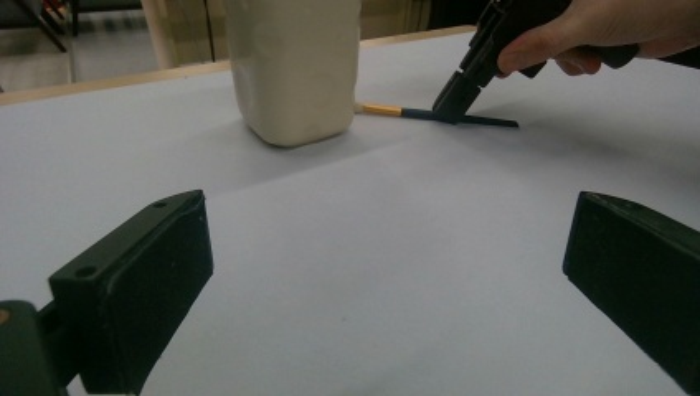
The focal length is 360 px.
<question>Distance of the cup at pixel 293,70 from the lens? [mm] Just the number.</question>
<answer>238</answer>
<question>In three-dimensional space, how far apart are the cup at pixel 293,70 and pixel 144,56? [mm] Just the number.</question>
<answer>2948</answer>
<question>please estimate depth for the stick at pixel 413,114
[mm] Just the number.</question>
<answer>338</answer>
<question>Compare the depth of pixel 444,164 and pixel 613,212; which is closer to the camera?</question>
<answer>pixel 613,212</answer>
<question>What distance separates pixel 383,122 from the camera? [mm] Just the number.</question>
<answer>328</answer>
